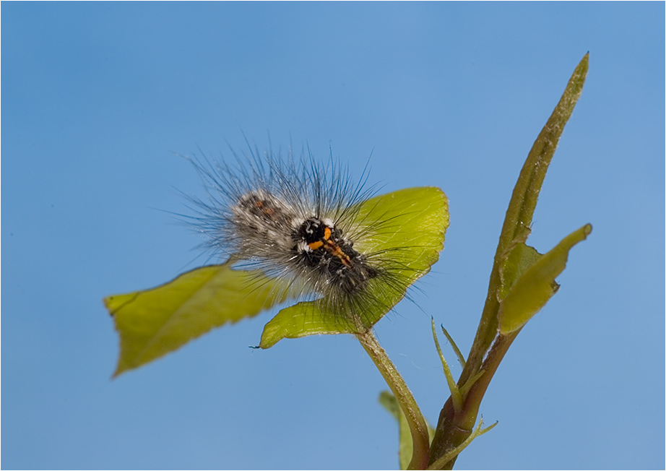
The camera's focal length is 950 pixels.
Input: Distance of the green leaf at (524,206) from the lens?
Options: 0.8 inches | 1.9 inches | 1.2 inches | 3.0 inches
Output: 1.9 inches
